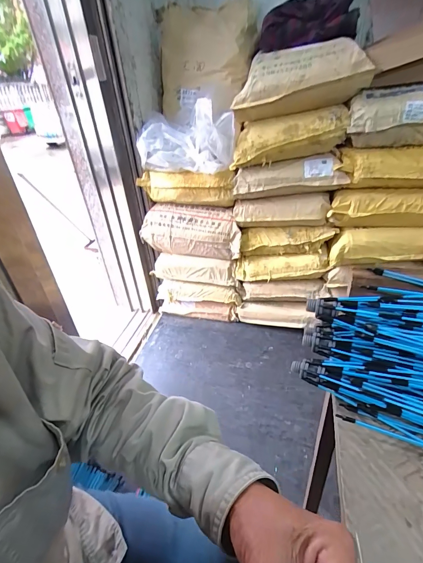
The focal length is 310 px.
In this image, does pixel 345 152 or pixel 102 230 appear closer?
pixel 345 152

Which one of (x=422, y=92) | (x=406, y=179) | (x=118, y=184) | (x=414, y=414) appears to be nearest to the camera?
(x=414, y=414)

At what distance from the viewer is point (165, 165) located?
127.6 cm

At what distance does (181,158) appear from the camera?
1.26m

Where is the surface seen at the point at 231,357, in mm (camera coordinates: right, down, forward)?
(92, 351, 1408)

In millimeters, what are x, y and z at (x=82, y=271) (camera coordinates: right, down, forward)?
(-896, -69, 2187)

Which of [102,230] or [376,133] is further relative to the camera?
[102,230]

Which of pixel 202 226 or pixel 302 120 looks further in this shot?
pixel 202 226

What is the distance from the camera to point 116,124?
127.0 cm

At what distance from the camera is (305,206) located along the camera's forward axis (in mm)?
1260

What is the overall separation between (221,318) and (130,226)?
0.62 m

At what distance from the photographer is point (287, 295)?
56.81 inches

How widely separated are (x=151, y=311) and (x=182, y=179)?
0.71 meters

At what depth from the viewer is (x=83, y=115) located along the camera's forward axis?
49.36 inches

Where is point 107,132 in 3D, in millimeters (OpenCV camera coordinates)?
(-409, -583, 1271)

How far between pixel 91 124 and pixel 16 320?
4.317 feet

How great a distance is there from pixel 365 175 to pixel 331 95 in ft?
0.96

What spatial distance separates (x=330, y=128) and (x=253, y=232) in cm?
47.4

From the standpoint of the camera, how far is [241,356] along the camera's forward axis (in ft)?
4.64

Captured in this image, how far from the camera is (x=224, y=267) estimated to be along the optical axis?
4.793ft

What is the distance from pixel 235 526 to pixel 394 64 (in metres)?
1.27

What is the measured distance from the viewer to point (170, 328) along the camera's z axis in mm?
1596

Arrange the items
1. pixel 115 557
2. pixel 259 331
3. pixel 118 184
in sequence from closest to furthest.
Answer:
pixel 115 557, pixel 118 184, pixel 259 331
